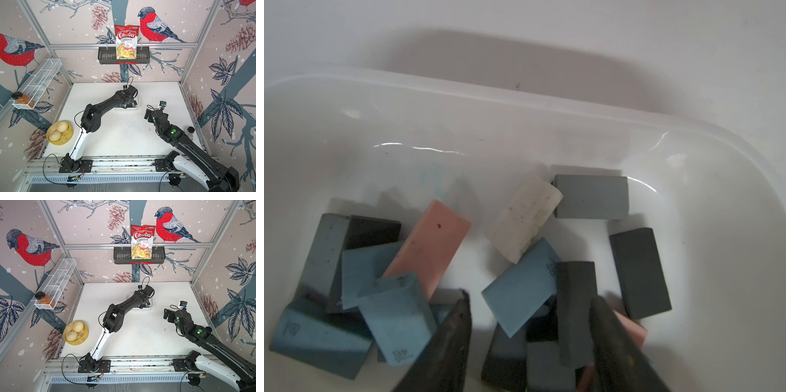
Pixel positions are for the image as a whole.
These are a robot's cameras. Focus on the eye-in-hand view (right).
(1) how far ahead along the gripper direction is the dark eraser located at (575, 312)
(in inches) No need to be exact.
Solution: 1 inch forward.
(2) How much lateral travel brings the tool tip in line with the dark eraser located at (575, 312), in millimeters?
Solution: Should be 26 millimeters right.
